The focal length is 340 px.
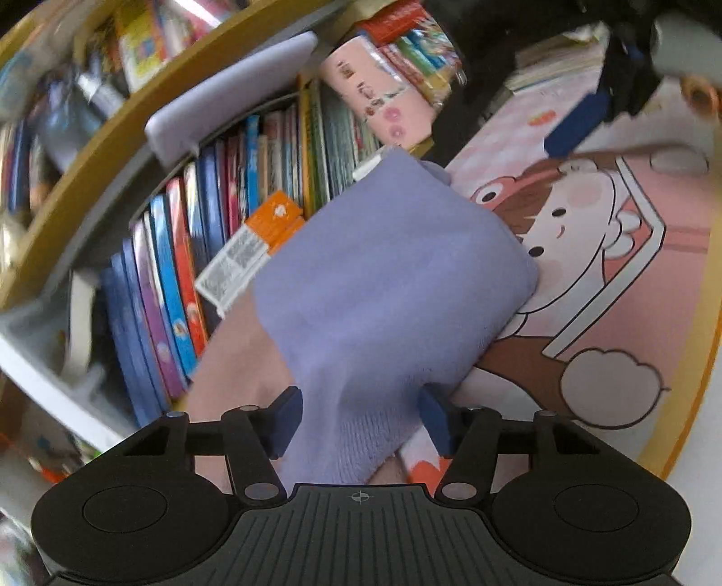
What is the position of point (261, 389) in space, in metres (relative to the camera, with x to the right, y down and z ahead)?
(-0.084, 0.065, 0.271)

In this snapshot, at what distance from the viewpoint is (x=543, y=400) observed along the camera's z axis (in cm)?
12.4

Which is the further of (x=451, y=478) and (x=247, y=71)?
(x=247, y=71)

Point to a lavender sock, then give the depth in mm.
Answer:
(384, 280), 245 mm

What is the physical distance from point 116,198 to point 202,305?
0.210m

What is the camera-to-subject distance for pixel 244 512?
5.4cm

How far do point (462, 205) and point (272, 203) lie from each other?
215 mm

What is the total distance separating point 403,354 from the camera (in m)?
0.185

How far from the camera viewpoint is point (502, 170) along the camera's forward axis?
280 mm

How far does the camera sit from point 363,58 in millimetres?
328

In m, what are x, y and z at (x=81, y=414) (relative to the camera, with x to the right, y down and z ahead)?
(-0.324, 0.120, 0.276)

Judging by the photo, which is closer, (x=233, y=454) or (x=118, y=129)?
(x=233, y=454)

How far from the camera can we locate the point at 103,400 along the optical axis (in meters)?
0.339

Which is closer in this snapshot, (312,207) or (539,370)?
(539,370)

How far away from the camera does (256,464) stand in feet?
0.226

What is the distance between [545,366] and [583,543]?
4.15 inches

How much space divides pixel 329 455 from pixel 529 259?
152 millimetres

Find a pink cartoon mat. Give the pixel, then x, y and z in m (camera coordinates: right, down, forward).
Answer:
[632, 271], at (0.129, -0.019, 0.122)

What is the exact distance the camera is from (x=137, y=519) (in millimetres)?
43
